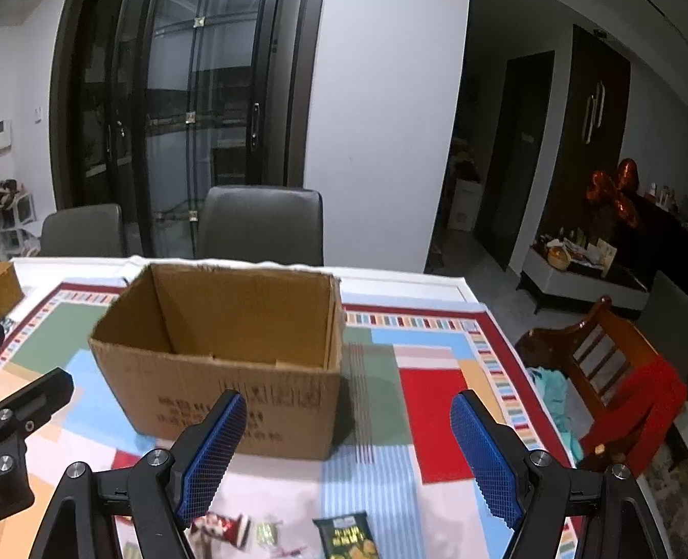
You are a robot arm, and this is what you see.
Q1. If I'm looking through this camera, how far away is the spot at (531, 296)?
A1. 222.4 cm

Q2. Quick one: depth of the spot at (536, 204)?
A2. 214.0 cm

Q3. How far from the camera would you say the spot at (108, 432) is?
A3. 26.9 cm

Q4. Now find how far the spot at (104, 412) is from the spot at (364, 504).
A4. 33.8 cm

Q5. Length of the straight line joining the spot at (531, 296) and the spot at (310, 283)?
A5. 243.5 cm

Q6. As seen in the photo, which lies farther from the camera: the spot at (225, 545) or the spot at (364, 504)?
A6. the spot at (364, 504)

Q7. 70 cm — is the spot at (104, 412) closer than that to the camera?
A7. yes

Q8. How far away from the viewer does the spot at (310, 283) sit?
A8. 34.7 cm

